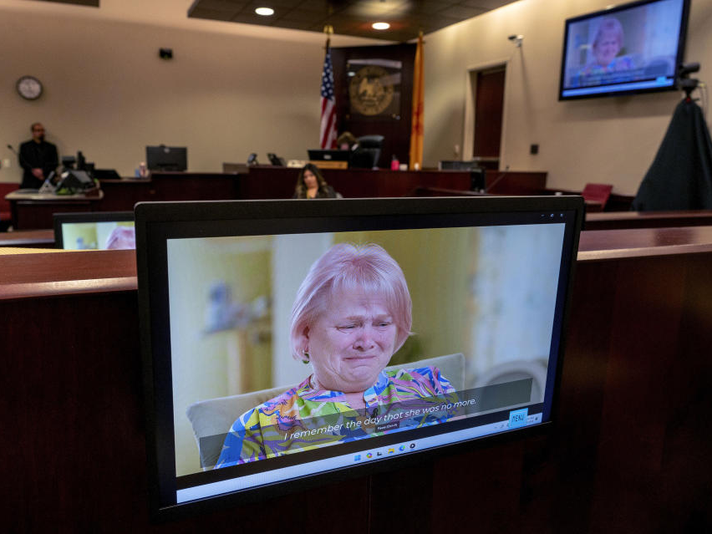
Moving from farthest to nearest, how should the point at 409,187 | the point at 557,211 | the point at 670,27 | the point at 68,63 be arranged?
the point at 68,63
the point at 409,187
the point at 670,27
the point at 557,211

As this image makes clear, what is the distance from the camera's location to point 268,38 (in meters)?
7.77

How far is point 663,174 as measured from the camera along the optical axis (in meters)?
3.18

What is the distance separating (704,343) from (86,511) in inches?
51.9

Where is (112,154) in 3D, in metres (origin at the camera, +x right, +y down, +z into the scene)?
(-3.38, -1.57, 7.12)

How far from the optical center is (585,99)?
5.10 m

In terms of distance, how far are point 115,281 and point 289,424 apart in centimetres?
30

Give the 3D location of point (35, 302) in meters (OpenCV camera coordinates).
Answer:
(-0.41, 0.05, 0.65)

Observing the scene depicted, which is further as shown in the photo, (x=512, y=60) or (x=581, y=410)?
(x=512, y=60)

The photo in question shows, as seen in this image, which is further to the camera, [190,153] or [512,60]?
[190,153]

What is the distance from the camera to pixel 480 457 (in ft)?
3.44

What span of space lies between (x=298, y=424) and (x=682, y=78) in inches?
146

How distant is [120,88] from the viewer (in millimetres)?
7058

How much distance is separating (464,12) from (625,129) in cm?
221

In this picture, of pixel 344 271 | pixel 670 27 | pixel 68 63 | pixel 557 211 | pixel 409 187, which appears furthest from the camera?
pixel 68 63

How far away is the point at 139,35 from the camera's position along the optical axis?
705 cm

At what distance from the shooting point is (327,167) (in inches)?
202

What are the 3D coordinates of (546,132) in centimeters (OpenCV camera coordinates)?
(206, -146, 572)

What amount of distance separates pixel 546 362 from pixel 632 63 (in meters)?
4.67

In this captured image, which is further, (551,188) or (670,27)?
(551,188)

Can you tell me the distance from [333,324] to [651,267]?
0.81 m

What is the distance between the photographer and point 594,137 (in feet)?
17.0

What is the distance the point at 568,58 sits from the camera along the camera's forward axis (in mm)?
5180
